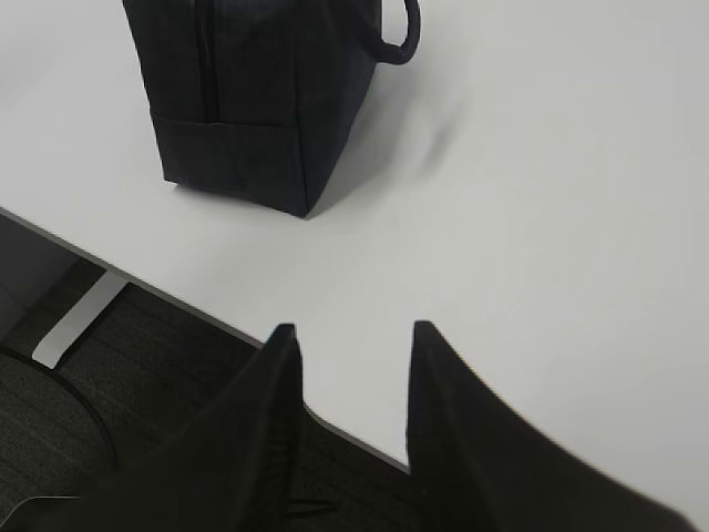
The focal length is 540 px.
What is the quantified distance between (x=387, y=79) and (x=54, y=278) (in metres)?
1.086

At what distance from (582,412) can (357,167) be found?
249mm

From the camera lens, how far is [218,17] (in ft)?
0.999

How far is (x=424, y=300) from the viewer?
382 mm

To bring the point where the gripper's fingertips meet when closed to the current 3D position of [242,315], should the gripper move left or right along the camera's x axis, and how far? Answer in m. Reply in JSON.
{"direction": "left", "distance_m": 0.079}

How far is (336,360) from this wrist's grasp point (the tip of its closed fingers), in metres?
0.242

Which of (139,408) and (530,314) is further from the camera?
(139,408)

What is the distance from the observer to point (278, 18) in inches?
11.89

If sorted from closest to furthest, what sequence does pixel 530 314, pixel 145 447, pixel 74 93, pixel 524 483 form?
1. pixel 524 483
2. pixel 530 314
3. pixel 74 93
4. pixel 145 447

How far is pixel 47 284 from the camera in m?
1.271

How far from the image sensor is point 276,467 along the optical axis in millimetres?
86

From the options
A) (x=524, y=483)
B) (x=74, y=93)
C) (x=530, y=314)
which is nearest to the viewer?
(x=524, y=483)

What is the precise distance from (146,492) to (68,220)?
0.424 meters

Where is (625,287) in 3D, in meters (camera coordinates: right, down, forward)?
(0.188, 0.029, 0.384)

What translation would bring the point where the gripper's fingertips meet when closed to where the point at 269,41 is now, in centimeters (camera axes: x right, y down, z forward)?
(-4.9, -14.2, 19.0)

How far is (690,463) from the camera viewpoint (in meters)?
0.315

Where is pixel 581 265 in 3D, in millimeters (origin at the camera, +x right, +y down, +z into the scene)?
(162, 14, 395)

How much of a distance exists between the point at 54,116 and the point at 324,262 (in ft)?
0.982

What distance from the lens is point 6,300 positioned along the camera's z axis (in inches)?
47.09

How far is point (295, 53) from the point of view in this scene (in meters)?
0.318

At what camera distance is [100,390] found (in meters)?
1.131

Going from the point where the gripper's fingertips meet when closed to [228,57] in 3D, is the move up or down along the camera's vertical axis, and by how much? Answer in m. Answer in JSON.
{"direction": "up", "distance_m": 0.137}

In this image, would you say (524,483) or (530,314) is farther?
(530,314)

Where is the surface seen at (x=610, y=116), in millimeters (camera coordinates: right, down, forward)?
(225, -114, 485)

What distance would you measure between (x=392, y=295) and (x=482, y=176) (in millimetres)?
136

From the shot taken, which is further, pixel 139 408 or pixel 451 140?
pixel 139 408

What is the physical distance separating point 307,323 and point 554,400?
166 mm
